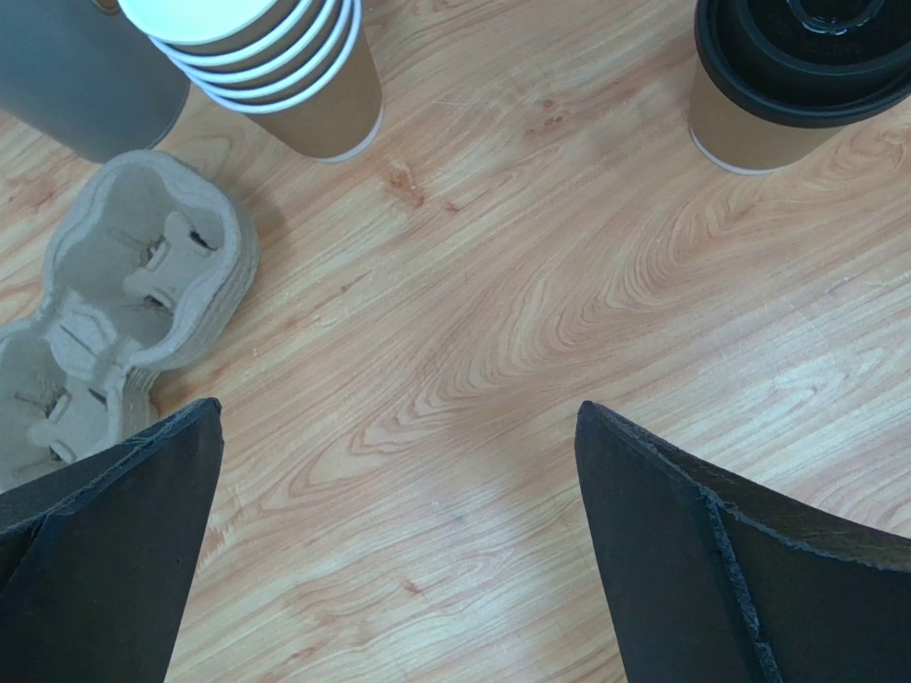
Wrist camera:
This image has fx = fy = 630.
how far forward along the approach axis is the lid at [821, 41] relative to the finger tips
14.7 cm

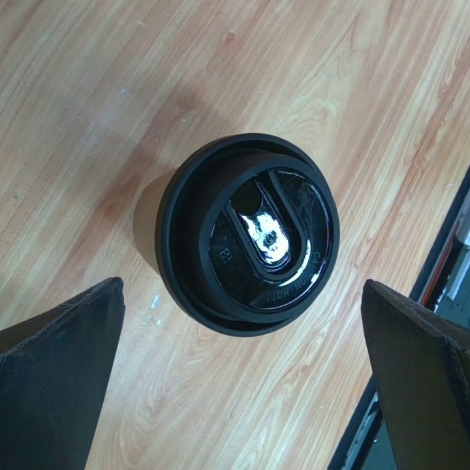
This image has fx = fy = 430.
how far forward along the approach axis is the round black lid at [248, 224] relative to the finger tips
3.2 cm

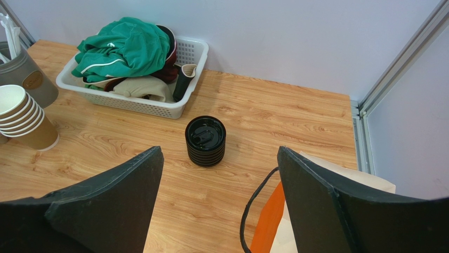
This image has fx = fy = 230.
how far forward along the approach axis is the lid at [205, 129] relative to the finger tips
24.5 cm

